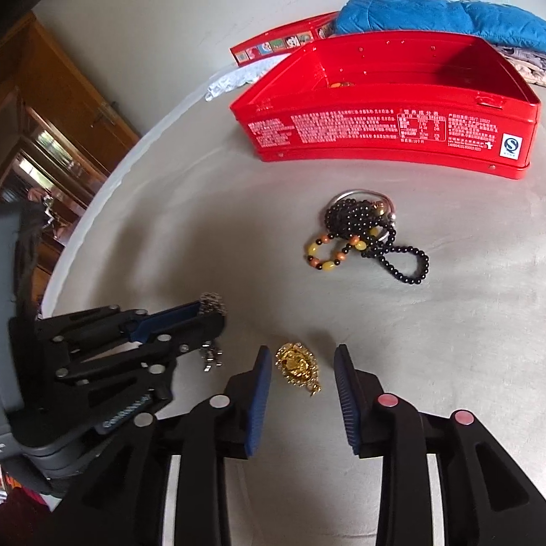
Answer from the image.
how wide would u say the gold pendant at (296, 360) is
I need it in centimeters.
1.9 cm.
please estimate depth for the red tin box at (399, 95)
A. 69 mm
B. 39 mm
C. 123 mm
C. 123 mm
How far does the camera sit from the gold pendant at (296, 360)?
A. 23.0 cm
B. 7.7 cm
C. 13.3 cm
C. 13.3 cm
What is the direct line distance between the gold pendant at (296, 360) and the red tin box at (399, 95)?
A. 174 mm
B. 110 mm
A. 174 mm
